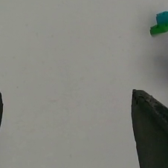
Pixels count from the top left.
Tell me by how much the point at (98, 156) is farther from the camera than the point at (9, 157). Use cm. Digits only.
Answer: 10.8
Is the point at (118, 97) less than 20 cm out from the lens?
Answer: No
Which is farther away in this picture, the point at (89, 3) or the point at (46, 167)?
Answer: point at (89, 3)
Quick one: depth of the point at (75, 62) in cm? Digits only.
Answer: 40.4
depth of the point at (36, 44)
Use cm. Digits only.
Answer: 35.6
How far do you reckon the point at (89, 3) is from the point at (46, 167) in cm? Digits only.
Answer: 23.6
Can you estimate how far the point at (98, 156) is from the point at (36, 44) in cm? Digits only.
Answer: 19.2
